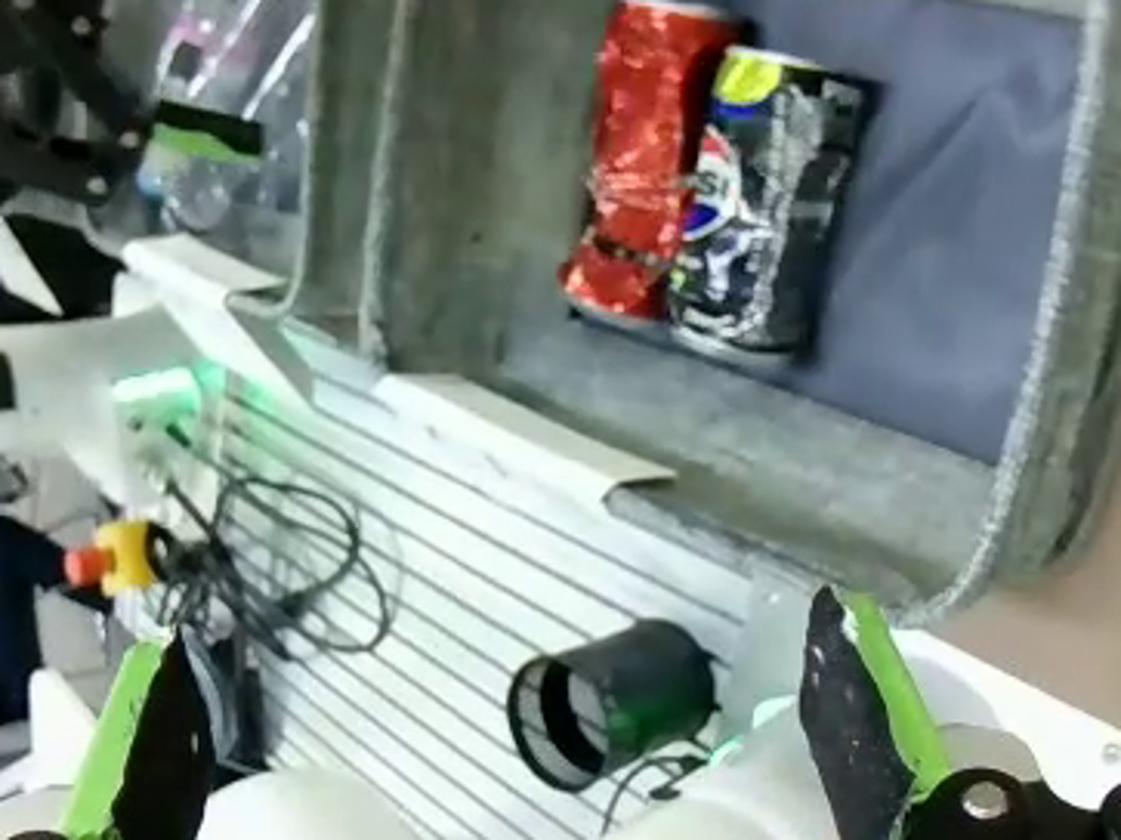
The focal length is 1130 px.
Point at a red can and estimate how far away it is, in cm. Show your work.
Location: (665, 44)
Opposite edges: (597, 311), (680, 4)
Apparent span = √((680 - 597)² + (311 - 4)²) = 318 px
Physical span ≈ 12.9 cm
Distance from the camera = focal length × physical span / apparent span = 1130 × 12.9 / 318 = 45.8 cm
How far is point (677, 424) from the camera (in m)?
0.451
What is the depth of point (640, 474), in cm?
38.9
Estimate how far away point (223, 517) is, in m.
1.060
